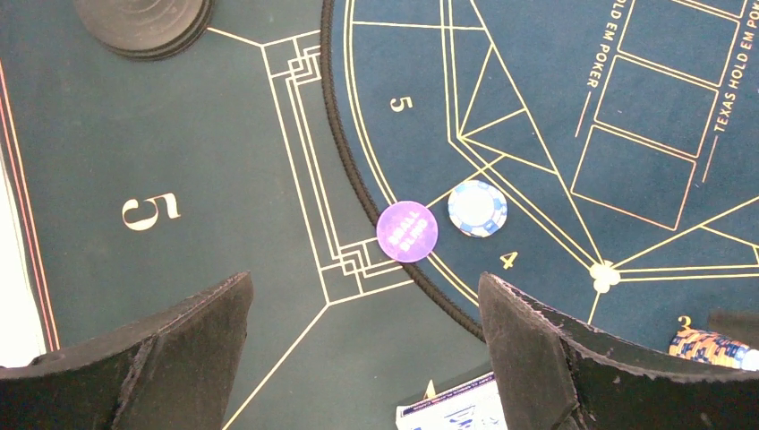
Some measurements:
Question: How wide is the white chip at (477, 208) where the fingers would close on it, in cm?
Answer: 4.6 centimeters wide.

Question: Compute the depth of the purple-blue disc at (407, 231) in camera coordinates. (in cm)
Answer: Maybe 29.6 centimeters.

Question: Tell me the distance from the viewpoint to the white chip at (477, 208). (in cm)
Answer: 29.0 centimeters.

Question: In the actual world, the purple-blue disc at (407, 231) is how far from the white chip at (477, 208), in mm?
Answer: Close to 56 millimeters.

